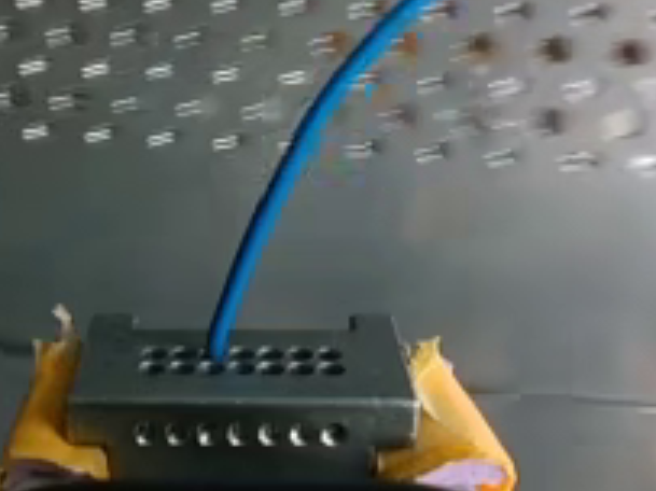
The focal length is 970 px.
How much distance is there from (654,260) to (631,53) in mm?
58

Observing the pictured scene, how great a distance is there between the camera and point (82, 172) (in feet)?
0.961

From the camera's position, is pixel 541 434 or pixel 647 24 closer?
pixel 647 24

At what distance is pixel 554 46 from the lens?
10.97 inches

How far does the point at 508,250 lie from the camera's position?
289 millimetres

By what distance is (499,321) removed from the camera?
29.2 cm

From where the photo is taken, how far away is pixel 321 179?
0.947 feet

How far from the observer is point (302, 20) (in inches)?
11.08

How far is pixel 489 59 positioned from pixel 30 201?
144 mm

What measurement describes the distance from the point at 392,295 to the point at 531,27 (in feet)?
0.280

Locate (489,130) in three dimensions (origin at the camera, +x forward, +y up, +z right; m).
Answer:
(0.283, 0.033, 0.046)

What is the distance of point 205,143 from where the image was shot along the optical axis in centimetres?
28.9

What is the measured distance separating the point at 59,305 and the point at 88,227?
1.07 inches

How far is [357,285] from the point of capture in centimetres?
29.3

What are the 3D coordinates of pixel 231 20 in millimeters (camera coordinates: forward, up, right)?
(283, 66, -28)

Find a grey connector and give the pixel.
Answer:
(240, 386)

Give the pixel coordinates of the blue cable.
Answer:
(331,92)
